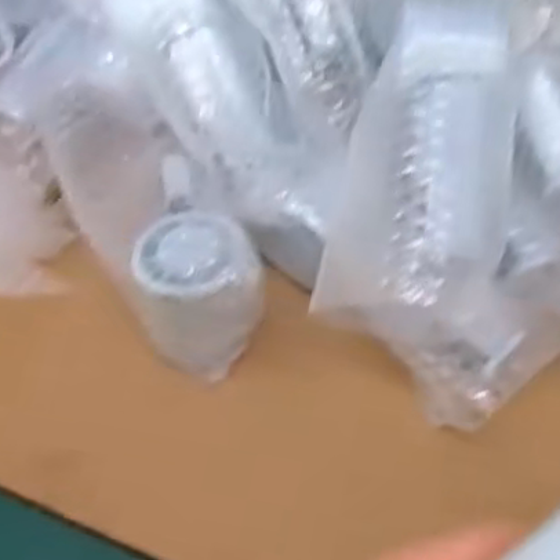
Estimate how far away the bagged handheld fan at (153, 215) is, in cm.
47.6
